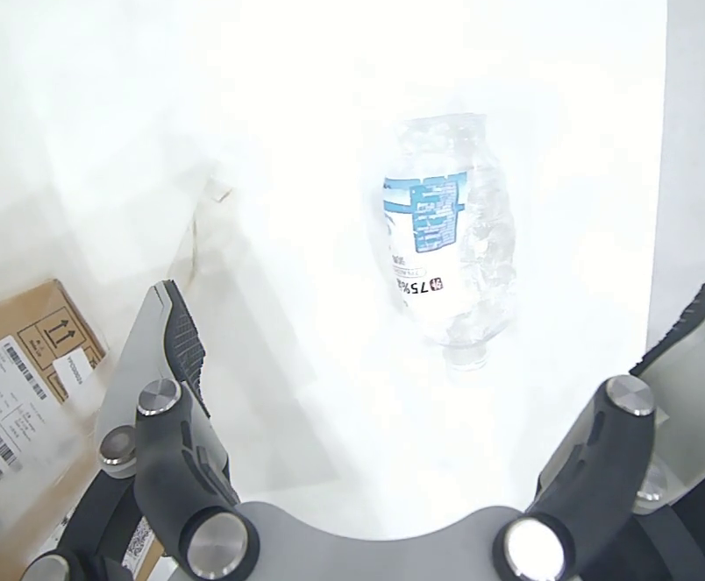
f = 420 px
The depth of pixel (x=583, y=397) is 33.6 centimetres.
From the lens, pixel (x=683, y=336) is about 8.0 centimetres away.
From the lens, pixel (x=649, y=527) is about 7.5 centimetres away.
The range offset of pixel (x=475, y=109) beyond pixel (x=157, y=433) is 16.8 centimetres.
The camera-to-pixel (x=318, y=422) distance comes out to 38.4 centimetres.
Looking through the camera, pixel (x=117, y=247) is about 33.8 centimetres away.
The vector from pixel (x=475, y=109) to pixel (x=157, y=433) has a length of 24.8 centimetres.
